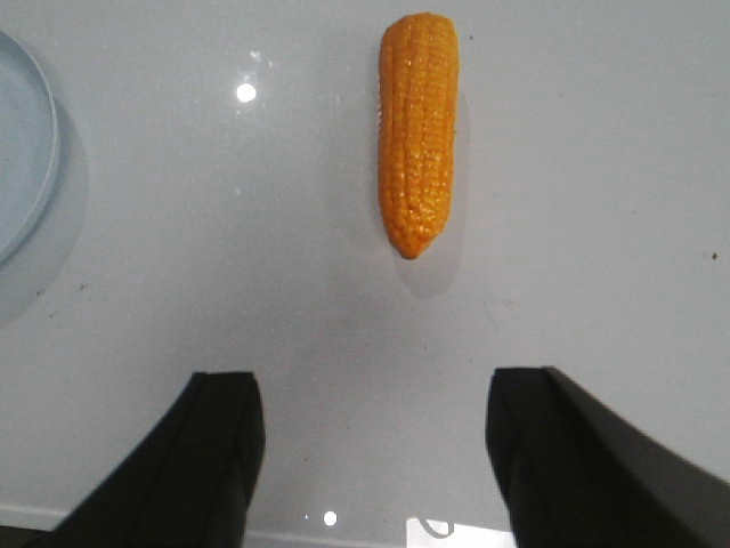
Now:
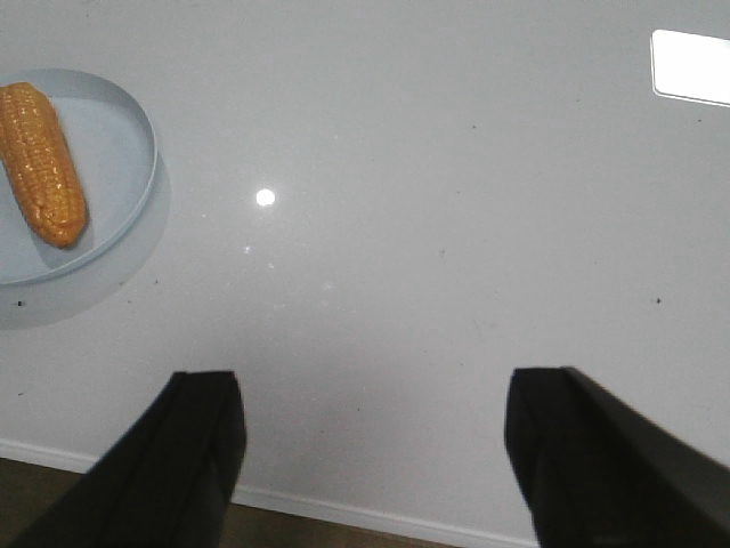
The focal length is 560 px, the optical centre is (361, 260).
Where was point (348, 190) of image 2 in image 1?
[309, 142]
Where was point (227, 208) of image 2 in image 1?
[159, 181]
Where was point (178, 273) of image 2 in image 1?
[107, 273]
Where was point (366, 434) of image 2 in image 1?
[355, 454]
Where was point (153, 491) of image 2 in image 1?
on the gripper
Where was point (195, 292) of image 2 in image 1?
[132, 296]
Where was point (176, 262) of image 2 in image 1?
[103, 258]
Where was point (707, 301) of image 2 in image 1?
out of view
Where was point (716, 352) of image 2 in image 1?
out of view
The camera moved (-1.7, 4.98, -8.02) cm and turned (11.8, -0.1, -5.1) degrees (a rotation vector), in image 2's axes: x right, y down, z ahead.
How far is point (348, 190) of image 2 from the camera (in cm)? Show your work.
Match in image 1: (309, 142)
Lens distortion: small
Without the rotation = (309, 142) rotated by (-11.8, 0.1, 5.1) degrees = (317, 255)
Shift in y = 255 − 190 = 65 px
Pixels from centre = 255 − 260 = -5 px
Depth = (focal length × move down − pixels from centre × move ahead) / shift = (560 × 4.98 − (-5) × (-8.02)) / 65 = (2788.8 − 40.1) / 65 = 2748.7 / 65 = 42.3 cm
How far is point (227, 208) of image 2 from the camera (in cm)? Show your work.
Match in image 1: (159, 181)
Lens distortion: small
Without the rotation = (159, 181) rotated by (-11.8, 0.1, 5.1) degrees = (165, 279)
Shift in y = 279 − 208 = 71 px
Pixels from centre = 279 − 260 = 19 px
Depth = (focal length × move down − pixels from centre × move ahead) / shift = (560 × 4.98 − 19 × (-8.02)) / 71 = (2788.8 − (-152.38)) / 71 = 2941.18 / 71 = 41.4 cm
